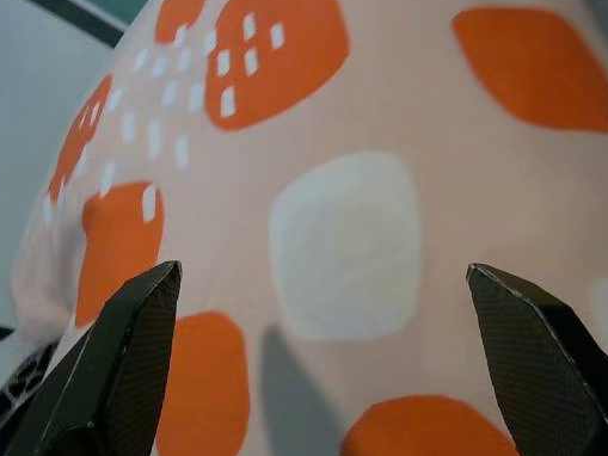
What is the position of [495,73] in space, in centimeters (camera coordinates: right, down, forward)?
(6.6, -5.3, 16.6)

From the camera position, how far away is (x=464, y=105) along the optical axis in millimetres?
159

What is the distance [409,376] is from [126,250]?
125 mm

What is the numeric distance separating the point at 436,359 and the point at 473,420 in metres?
0.02

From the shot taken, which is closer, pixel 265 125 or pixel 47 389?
pixel 47 389

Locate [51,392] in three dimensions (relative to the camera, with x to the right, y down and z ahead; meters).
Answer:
(-0.037, 0.024, 0.070)

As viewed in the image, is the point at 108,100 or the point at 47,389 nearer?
the point at 47,389

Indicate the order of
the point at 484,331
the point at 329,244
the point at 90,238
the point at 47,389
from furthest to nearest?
the point at 90,238, the point at 329,244, the point at 484,331, the point at 47,389

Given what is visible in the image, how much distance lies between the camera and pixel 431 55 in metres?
0.17

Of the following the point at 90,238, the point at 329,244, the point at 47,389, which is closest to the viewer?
the point at 47,389

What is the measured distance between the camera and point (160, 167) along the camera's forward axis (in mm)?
202

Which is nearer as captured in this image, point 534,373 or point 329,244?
point 534,373

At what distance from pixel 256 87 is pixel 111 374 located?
0.14 meters

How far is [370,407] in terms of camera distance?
0.12 metres

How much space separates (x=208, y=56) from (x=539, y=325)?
18.5 centimetres

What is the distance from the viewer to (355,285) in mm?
139

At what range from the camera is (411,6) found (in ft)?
0.59

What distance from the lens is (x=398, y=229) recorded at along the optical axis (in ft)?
0.46

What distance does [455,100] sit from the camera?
16.0 centimetres

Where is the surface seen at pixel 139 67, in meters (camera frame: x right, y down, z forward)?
(-0.087, -0.085, 0.251)

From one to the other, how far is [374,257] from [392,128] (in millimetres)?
44

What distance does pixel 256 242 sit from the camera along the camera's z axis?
160mm

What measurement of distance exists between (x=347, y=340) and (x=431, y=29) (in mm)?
117
